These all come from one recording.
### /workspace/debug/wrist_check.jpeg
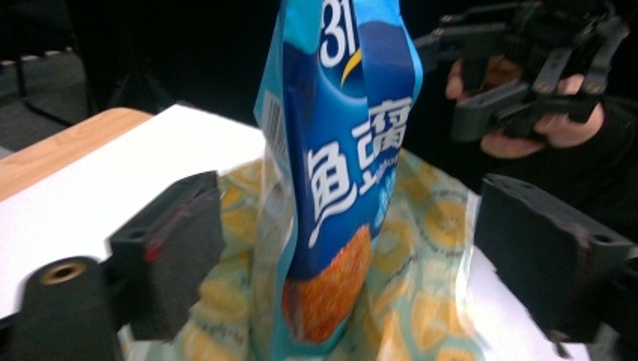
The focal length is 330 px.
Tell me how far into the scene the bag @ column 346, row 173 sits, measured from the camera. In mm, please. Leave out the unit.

155

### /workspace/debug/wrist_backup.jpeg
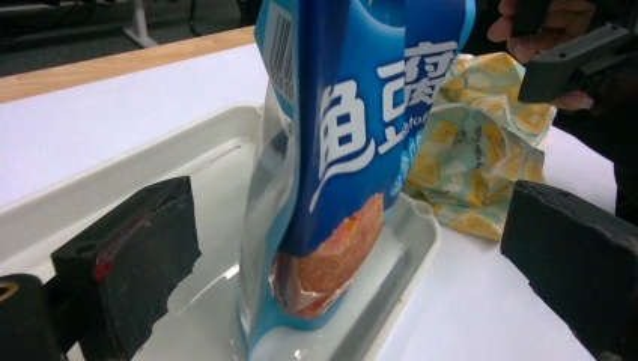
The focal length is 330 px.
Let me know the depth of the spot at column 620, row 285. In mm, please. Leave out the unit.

59

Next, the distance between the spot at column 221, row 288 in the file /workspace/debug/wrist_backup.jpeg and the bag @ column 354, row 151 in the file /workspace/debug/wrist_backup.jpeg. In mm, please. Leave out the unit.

143

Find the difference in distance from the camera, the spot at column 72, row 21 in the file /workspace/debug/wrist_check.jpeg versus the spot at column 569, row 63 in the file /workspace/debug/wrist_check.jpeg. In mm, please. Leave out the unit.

888

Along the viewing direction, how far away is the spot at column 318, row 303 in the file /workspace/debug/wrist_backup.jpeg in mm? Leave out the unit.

173

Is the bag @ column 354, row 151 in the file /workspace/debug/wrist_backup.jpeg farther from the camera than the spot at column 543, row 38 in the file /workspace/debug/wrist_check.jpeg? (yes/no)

no

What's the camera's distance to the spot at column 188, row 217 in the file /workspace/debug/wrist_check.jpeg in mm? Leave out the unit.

77

